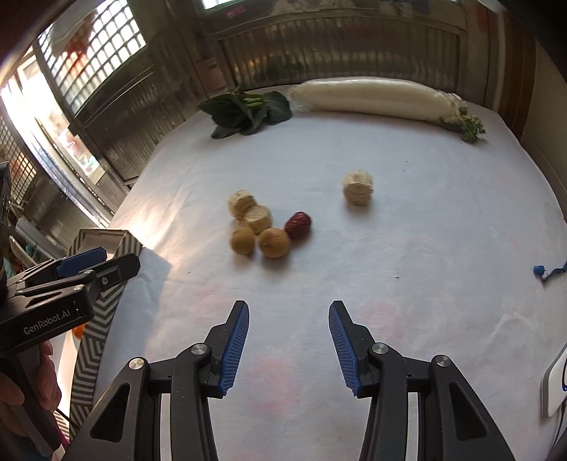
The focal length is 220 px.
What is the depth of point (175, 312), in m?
0.190
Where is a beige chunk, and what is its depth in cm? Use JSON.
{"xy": [357, 189], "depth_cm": 19.0}
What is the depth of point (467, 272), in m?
0.142
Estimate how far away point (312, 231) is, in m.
0.203
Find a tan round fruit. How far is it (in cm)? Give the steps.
Pixel: (274, 242)
Edges: (258, 242), (290, 242)
Span in the image = 290 − 258 = 32 px
Physical span ≈ 2.7 cm
Depth = focal length × physical span ÷ span in the image = 220 × 2.7 ÷ 32 = 18.6 cm
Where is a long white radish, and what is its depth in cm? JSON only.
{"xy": [367, 95], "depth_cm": 26.2}
